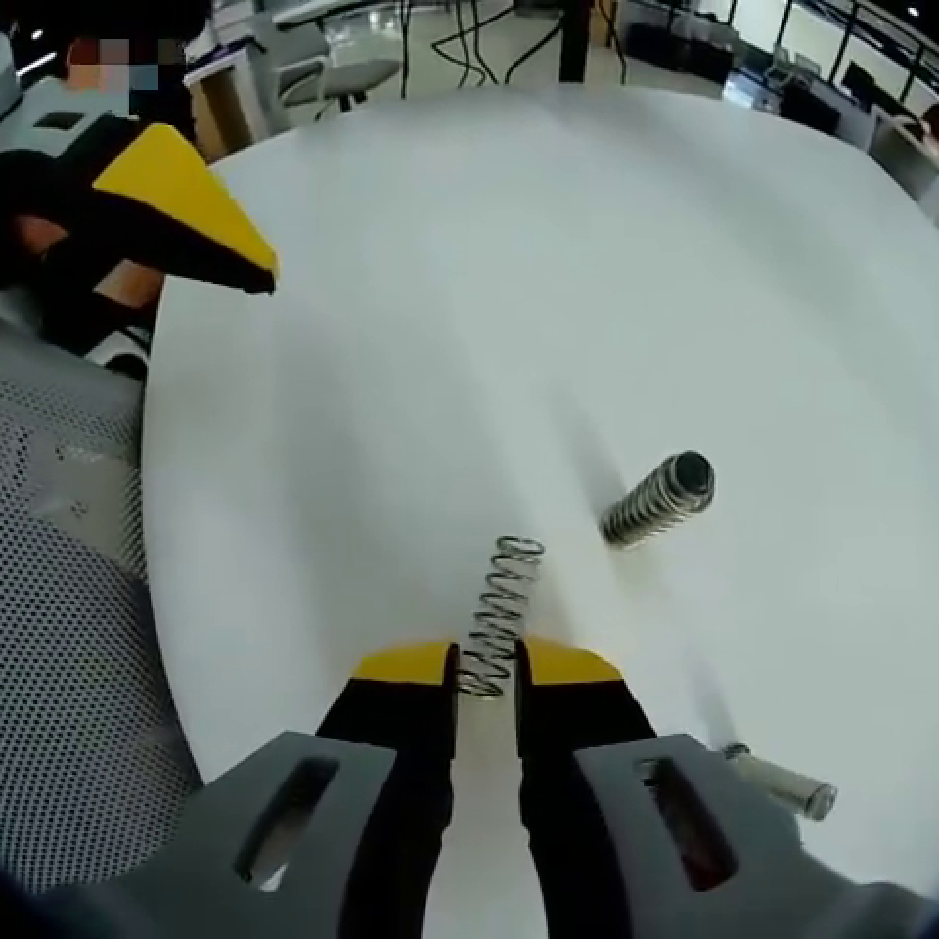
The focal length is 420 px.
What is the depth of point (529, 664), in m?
0.091
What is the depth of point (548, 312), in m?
0.173
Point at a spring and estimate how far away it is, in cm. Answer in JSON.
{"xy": [484, 675], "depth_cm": 11.9}
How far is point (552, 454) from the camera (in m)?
0.148
